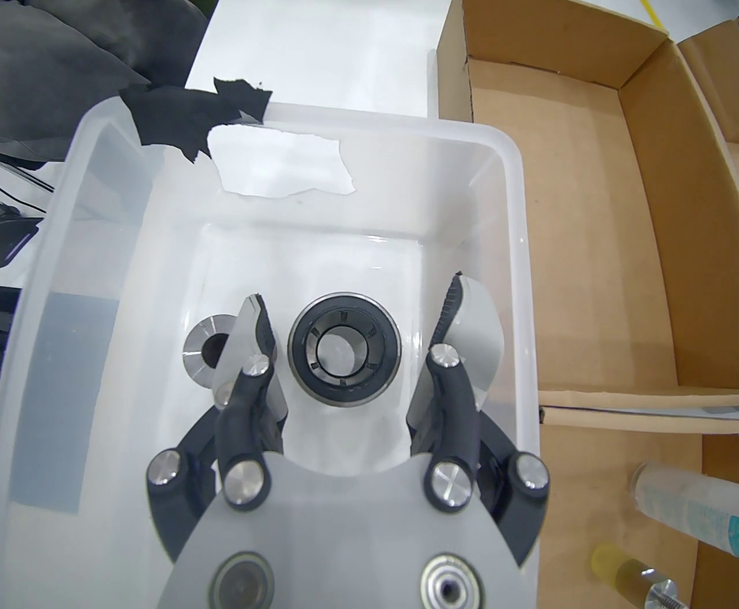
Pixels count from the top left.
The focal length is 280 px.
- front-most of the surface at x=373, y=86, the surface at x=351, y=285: the surface at x=351, y=285
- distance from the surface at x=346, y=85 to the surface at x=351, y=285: 19 cm
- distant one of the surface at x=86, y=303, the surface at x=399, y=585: the surface at x=86, y=303
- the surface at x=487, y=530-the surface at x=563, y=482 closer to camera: the surface at x=487, y=530
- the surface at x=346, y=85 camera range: 25 cm
